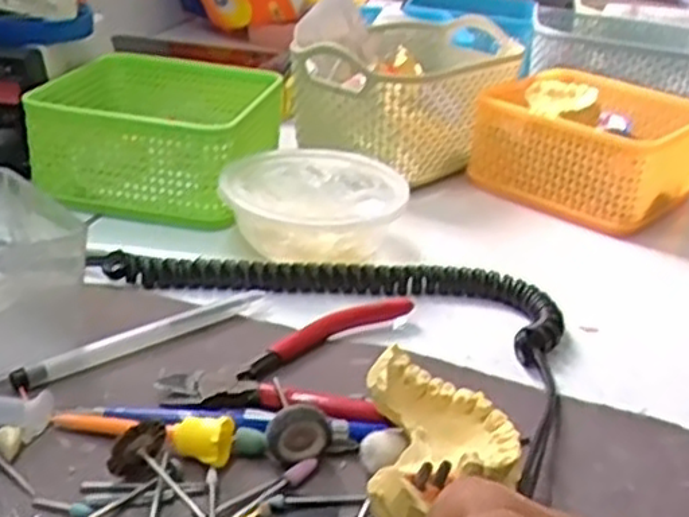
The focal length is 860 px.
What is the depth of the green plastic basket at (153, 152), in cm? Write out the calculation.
Edges: (22, 106), (278, 140)
True size ≈ 16.8 cm
Size in pixels = √((278 − 22)² + (140 − 106)²) = 258 px
Distance = focal length × true size / size in pixels = 860 × 16.8 / 258 = 56.0 cm
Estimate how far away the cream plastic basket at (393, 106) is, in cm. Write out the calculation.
Edges: (291, 64), (521, 64)
True size ≈ 16.9 cm
Size in pixels = 521 − 291 = 230 px
Distance = focal length × true size / size in pixels = 860 × 16.9 / 230 = 63.2 cm
